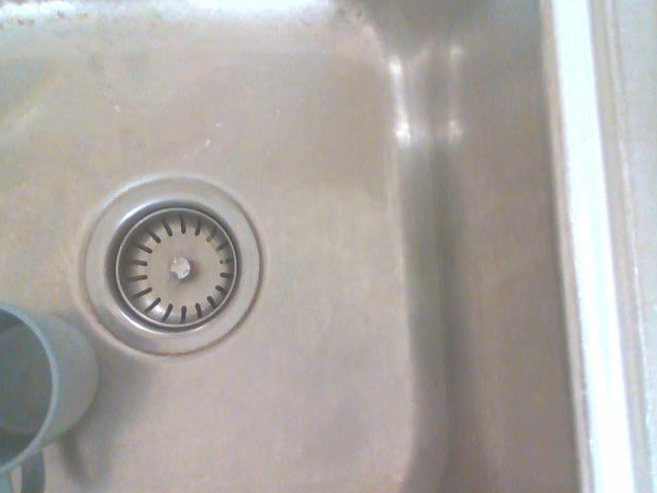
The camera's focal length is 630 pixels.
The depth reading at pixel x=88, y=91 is 38.6 cm.
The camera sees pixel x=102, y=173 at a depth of 38.5 cm.
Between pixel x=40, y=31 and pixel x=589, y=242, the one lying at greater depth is pixel x=40, y=31.
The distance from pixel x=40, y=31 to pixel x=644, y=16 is 33.2 cm.
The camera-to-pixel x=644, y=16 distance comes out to 21.8 cm.
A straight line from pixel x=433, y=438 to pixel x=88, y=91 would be 29.1 cm long.
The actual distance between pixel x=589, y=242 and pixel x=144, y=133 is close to 26.9 cm.
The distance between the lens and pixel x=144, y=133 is 38.3 cm.
